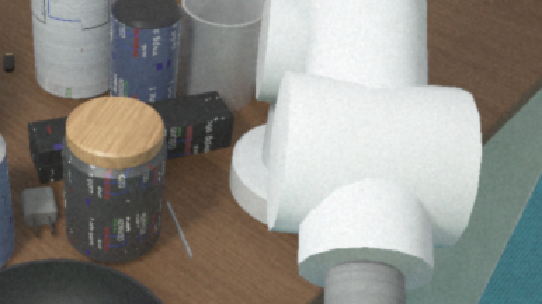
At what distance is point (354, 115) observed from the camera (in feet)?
1.409

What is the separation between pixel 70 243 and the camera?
2.075 feet

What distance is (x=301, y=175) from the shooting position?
422mm

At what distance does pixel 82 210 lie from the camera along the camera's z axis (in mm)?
595

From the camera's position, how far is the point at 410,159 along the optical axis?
0.426 meters

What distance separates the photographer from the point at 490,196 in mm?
1341

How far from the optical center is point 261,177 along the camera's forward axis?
0.689 m

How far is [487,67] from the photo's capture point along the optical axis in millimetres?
948
